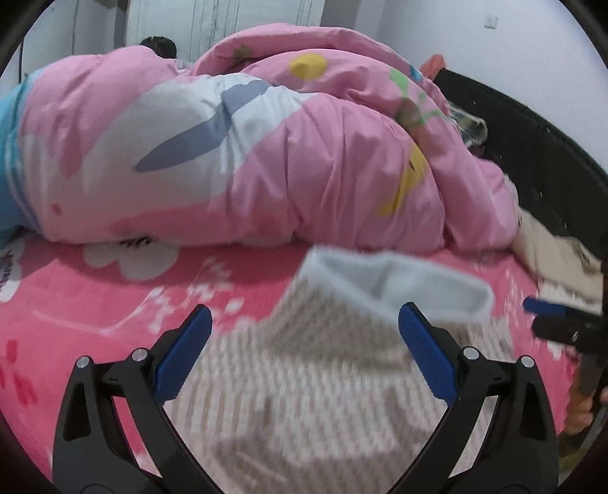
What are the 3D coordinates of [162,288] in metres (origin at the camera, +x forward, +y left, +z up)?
(0.263, 0.189, -0.061)

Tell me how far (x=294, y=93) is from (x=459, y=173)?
0.907 feet

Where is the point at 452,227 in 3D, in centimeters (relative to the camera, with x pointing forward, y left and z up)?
(36.2, -26.3, 2.8)

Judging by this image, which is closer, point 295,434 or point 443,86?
point 295,434

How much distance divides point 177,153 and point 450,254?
46.1 cm

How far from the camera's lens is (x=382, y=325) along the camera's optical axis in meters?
0.170

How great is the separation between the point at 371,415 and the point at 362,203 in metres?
0.246

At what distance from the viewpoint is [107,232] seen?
23.2 centimetres

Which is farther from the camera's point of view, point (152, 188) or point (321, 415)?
point (152, 188)

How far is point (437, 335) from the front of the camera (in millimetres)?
82

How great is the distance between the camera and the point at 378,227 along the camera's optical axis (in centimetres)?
32.5

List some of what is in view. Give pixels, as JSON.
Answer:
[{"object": "bed", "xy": [95, 296]}]

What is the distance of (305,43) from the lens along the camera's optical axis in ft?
1.004

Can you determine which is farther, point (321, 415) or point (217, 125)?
point (217, 125)

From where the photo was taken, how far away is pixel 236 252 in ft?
1.063

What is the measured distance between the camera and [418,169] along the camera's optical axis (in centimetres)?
29.0

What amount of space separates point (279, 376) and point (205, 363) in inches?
2.75

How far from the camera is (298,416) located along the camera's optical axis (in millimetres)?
155
